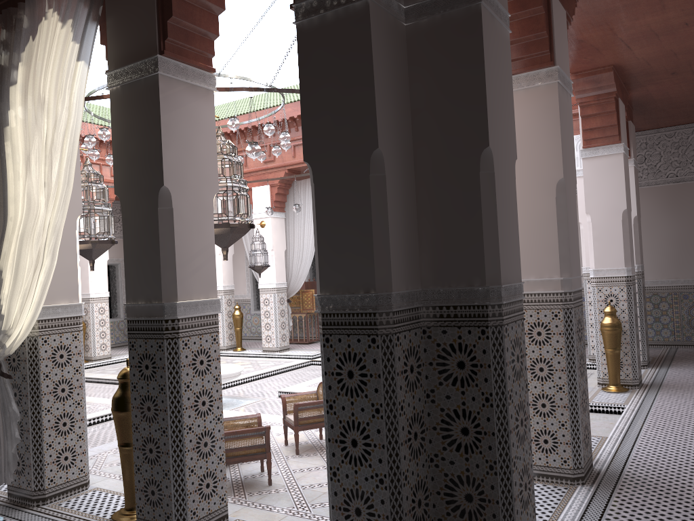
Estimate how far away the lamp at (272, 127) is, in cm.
404.3
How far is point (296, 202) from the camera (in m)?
5.620
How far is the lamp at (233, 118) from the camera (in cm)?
384.2
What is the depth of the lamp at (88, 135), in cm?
408.9
